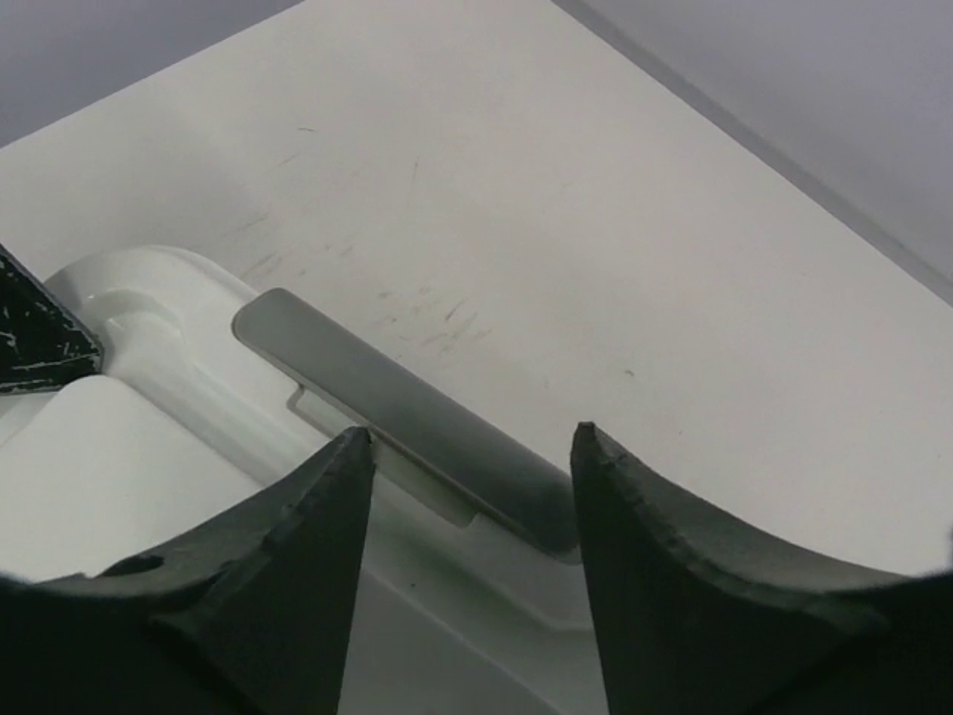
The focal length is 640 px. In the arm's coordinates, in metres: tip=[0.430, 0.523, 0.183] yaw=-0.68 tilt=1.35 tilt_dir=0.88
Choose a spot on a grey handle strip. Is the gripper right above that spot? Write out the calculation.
Grey handle strip: pixel (459, 447)
Where the gripper would land: (455, 438)
Offset right in the picture: about 0.001 m
Offset up in the picture: about -0.002 m
Picture right, in the arm's axes = (cos(yaw), sin(yaw)) = (cos(-0.68), sin(-0.68)) = (0.778, -0.629)
Picture up, in the arm's axes = (-sin(yaw), cos(yaw)) = (0.629, 0.778)
Move = offset right * picture right + offset up * picture up = 0.001 * (0.778, -0.629) + (-0.002) * (0.629, 0.778) = (0.000, -0.002) m
Target = tip + move = (0.430, 0.523) + (0.000, -0.002) = (0.430, 0.521) m
Length of the move = sqrt(0.000^2 + (-0.002)^2) = 0.002 m
Lined up (within 0.02 m)? 0.002 < 0.02, so yes
